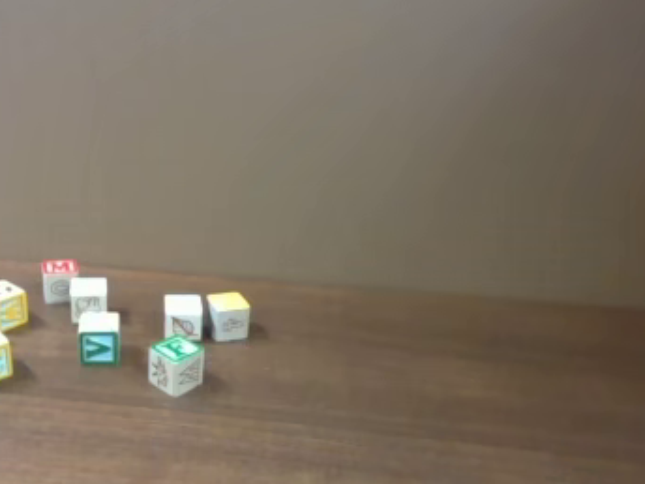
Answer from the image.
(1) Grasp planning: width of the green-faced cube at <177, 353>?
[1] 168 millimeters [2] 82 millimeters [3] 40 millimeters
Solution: [3]
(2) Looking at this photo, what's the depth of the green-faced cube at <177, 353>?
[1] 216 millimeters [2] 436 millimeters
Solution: [2]
